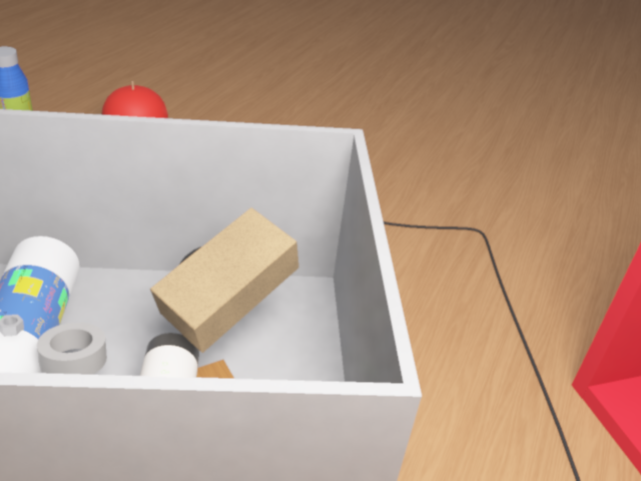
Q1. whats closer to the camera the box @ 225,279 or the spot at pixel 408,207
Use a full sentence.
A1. Checking the box @ 225,279 against the spot at pixel 408,207, the one with less depth is the box @ 225,279.

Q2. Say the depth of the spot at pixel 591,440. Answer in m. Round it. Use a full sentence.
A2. From the lens, the spot at pixel 591,440 is about 0.57 metres away.

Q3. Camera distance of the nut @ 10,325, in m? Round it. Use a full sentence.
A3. From the lens, the nut @ 10,325 is about 0.50 metres away.

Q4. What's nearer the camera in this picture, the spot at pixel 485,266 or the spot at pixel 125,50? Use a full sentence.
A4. From the camera's viewpoint, the closer of the spot at pixel 485,266 and the spot at pixel 125,50 is the spot at pixel 485,266.

